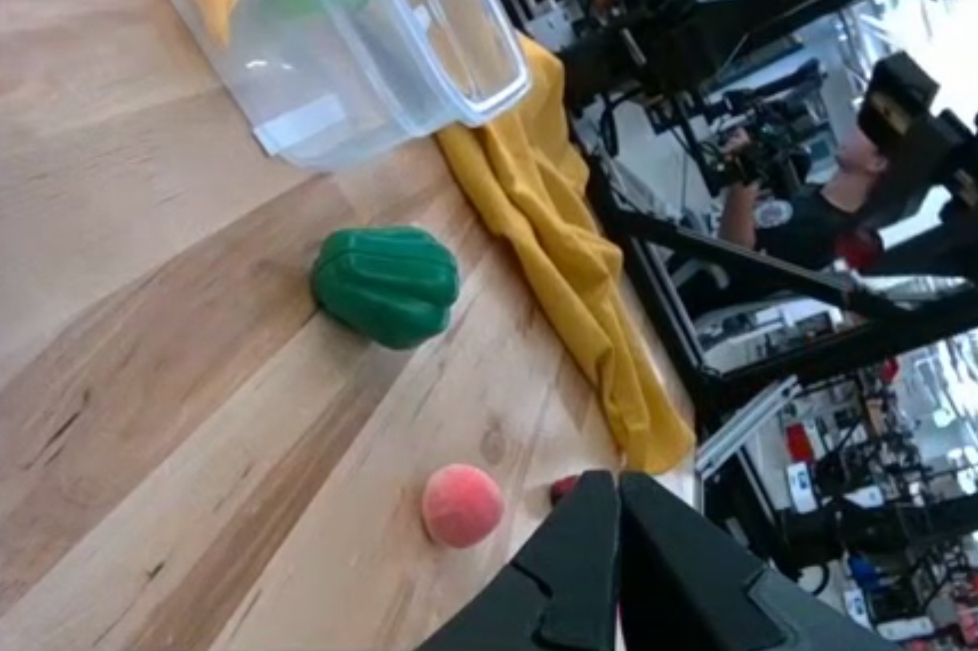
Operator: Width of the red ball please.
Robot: around 33 mm
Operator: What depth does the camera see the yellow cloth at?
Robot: around 503 mm
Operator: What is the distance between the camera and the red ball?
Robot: around 301 mm
